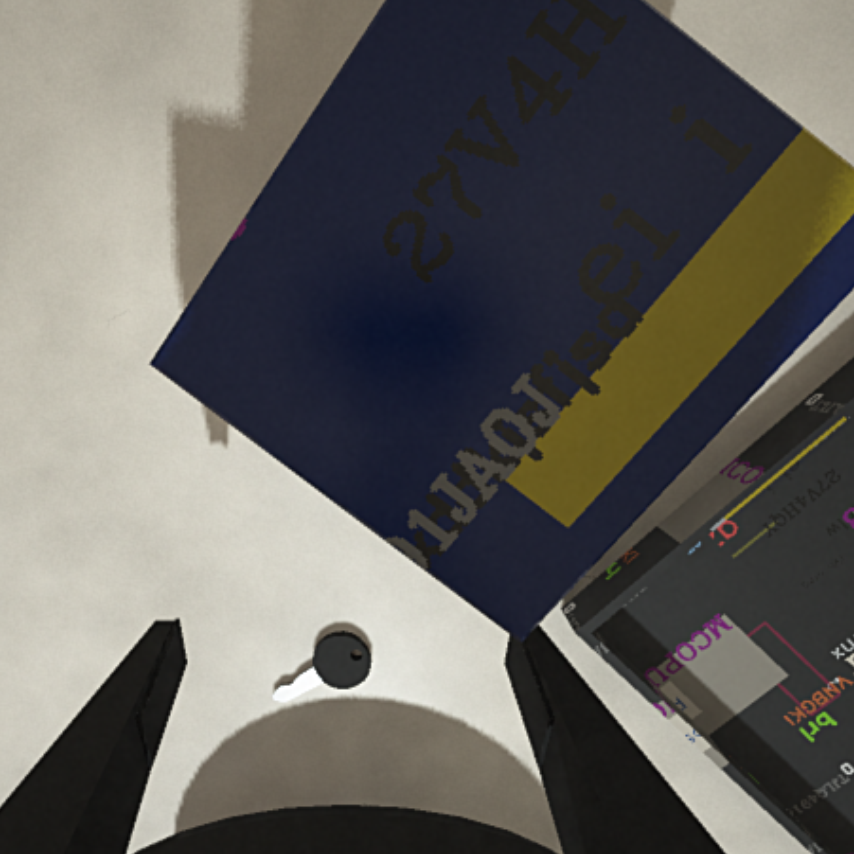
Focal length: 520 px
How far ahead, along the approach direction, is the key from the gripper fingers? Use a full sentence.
Along where the gripper points, the separation between its tips and the key is 2.5 cm.

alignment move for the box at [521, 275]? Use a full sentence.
Centering the claw on the box means moving it 2.2 cm to the right and 9.6 cm up.

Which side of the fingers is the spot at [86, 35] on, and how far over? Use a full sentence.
The arm's lateral step to align the jaws with the spot at [86, 35] is 7.4 cm to the left.

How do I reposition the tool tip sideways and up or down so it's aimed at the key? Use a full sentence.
Lining the jaws up with the key requires a translation of 0.6 cm to the left and 3.8 cm down.

